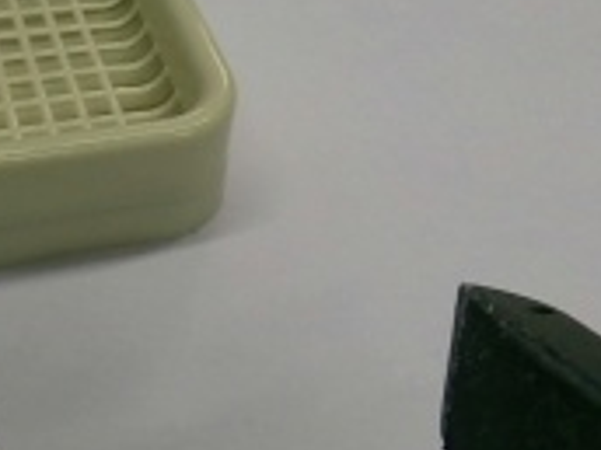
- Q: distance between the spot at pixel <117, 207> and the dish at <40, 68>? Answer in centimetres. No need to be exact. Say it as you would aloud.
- Five centimetres
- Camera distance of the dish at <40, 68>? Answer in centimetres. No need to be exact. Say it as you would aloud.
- Twenty centimetres
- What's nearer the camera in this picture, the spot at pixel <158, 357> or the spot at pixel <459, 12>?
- The spot at pixel <158, 357>
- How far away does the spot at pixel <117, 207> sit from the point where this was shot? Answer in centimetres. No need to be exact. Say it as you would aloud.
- Seventeen centimetres
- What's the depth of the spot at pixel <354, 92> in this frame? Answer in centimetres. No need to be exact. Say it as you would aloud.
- Twenty-four centimetres
